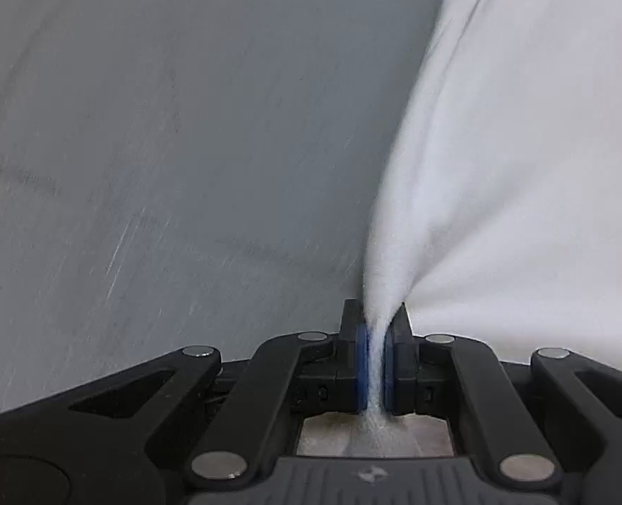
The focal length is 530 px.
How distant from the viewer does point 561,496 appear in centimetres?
5.7

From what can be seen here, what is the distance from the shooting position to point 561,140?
20.4 cm

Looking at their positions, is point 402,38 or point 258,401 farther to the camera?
point 402,38

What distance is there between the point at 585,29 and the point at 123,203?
246 mm

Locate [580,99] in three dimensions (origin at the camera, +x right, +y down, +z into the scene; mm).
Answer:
(124, -69, 213)

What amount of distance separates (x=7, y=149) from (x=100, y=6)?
10.5 centimetres

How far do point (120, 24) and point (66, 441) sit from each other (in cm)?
26.5

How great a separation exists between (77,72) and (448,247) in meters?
0.214

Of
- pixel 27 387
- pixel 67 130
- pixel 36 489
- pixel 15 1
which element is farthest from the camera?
pixel 15 1

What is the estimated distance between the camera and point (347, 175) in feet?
0.757

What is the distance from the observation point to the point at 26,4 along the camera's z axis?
0.911ft

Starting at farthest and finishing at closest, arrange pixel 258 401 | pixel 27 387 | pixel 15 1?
pixel 15 1 > pixel 27 387 > pixel 258 401

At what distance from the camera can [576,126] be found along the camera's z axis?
8.16 inches

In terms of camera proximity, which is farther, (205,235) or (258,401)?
(205,235)

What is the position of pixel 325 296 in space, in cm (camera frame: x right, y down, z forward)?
(0.6, 1.8, 20.9)

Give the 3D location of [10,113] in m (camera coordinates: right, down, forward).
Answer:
(-0.165, -0.069, 0.246)

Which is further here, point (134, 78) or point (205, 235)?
point (134, 78)

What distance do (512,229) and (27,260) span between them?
0.205 meters

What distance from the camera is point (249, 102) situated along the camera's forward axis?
0.246 m

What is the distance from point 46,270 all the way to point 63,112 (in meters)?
0.086

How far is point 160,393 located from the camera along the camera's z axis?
0.272 ft

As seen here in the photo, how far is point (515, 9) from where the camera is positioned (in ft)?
0.763

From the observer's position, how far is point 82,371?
0.196 meters
